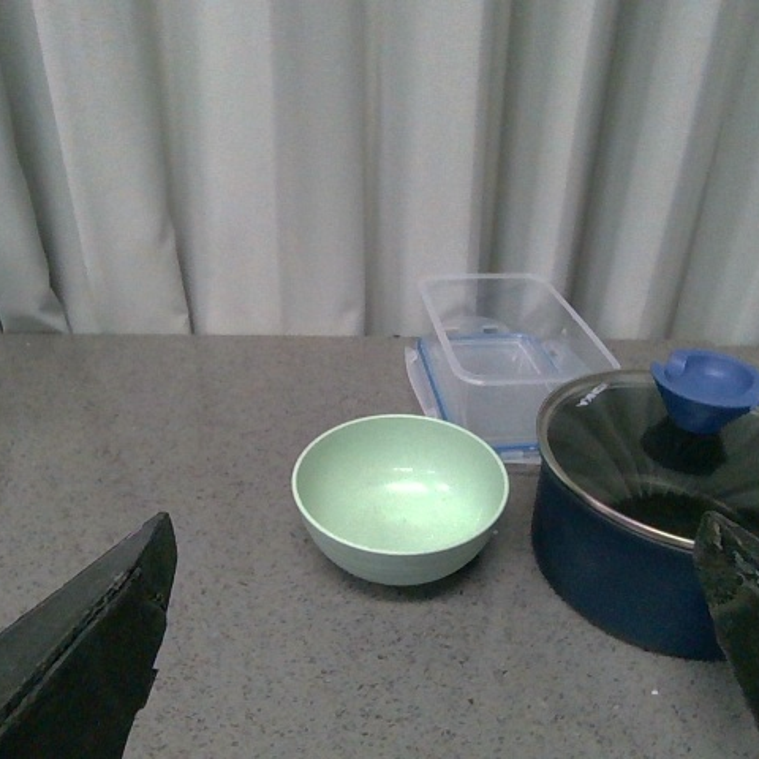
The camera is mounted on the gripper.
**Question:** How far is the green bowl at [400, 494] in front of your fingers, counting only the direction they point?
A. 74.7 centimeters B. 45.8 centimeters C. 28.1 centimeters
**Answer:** C.

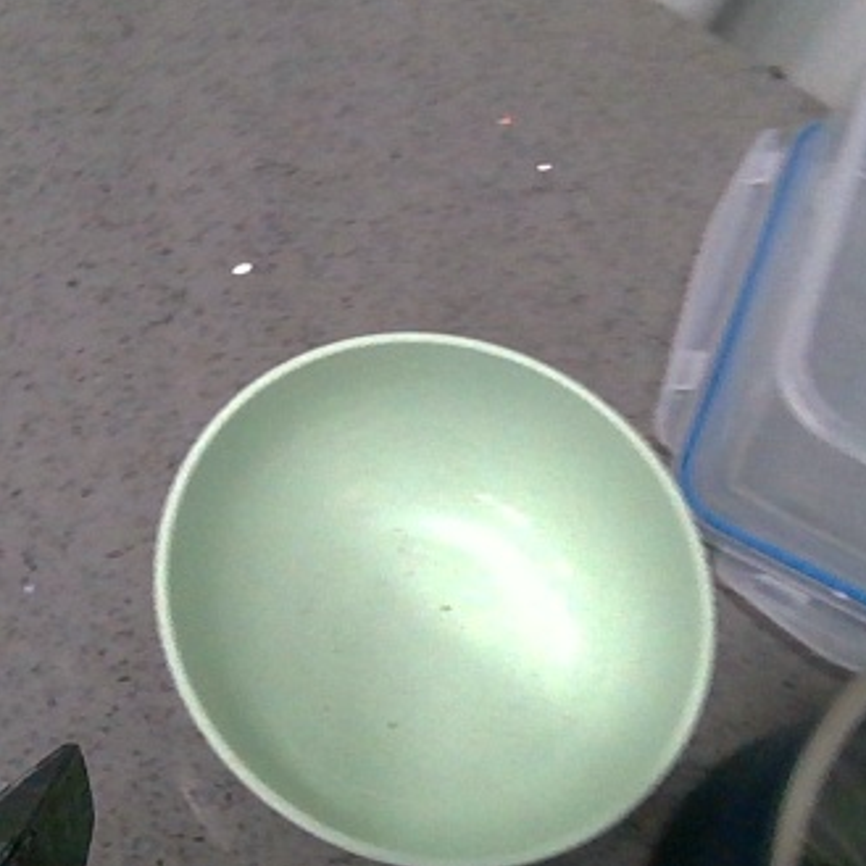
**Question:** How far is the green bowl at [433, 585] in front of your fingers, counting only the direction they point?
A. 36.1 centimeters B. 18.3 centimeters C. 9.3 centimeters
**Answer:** B.

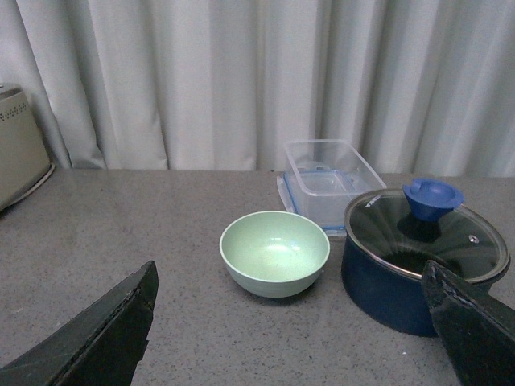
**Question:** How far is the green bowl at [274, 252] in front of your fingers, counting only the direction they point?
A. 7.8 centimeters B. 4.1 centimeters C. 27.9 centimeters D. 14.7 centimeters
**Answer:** C.

